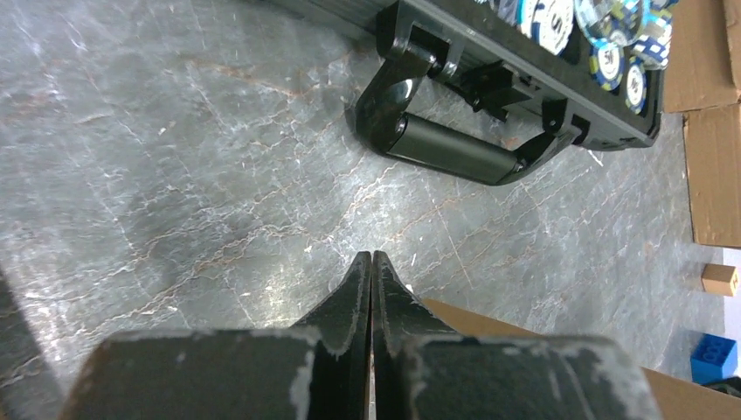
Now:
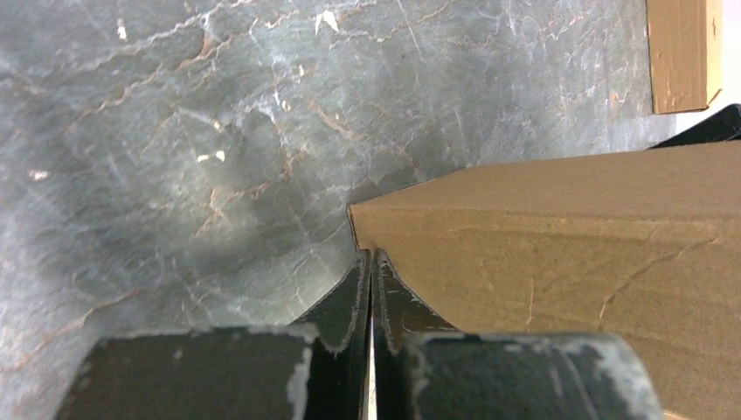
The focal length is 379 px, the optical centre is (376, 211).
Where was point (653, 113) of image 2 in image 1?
[693, 242]
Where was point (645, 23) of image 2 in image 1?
[683, 167]
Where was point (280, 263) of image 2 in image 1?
out of view
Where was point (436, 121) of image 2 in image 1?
hidden
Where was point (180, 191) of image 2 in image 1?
out of view
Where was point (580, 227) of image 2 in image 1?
out of view
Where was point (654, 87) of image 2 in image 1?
[694, 221]
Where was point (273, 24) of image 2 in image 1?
hidden
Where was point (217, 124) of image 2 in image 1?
hidden
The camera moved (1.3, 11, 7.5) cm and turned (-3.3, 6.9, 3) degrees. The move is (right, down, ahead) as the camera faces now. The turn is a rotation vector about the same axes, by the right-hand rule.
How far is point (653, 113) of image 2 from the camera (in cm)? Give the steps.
Match in image 1: (693, 242)
Lens distortion: small
Corrected for the turn = (693, 242) rotated by (3.3, -6.9, -3) degrees = (622, 204)
Parallax in y = 204 - 113 = 91 px
Pixels from centre = 204 - 211 = -7 px
Depth = (focal length * move down - pixels from centre * move ahead) / parallax = (379 * 11 - (-7) * 7.5) / 91 = (4169 - (-52.5)) / 91 = 4221.5 / 91 = 46.4 cm
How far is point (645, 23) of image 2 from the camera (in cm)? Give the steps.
Match in image 1: (683, 167)
Lens distortion: small
Corrected for the turn = (683, 167) rotated by (3.3, -6.9, -3) degrees = (613, 136)
Parallax in y = 136 - 23 = 113 px
Pixels from centre = 136 - 211 = -75 px
Depth = (focal length * move down - pixels from centre * move ahead) / parallax = (379 * 11 - (-75) * 7.5) / 113 = (4169 - (-562.5)) / 113 = 4731.5 / 113 = 41.9 cm
